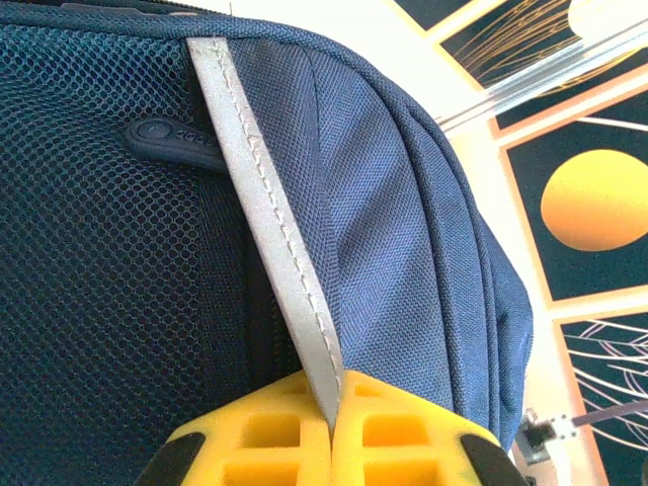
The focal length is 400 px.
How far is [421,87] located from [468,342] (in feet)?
2.322

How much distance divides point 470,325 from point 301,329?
76 millimetres

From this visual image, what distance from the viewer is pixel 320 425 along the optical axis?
0.067m

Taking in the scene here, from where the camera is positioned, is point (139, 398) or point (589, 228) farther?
point (589, 228)

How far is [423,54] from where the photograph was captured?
654mm

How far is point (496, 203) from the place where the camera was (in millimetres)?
805

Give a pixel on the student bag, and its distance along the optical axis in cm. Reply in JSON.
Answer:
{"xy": [405, 253], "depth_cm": 12.6}

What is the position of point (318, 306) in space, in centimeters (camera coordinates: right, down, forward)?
(-0.1, 1.3, 8.8)

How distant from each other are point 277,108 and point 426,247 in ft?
0.209

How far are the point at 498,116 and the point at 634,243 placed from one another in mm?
341

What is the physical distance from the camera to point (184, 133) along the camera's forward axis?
11.2cm

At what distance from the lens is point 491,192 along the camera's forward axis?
813 mm

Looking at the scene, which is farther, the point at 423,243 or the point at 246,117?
the point at 423,243

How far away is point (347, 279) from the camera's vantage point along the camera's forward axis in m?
0.112

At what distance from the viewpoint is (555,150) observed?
74.4 cm

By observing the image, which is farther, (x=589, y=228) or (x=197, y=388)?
(x=589, y=228)

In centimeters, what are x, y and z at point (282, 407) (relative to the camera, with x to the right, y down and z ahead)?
(-0.7, 2.9, 7.2)

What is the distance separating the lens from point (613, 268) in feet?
2.214
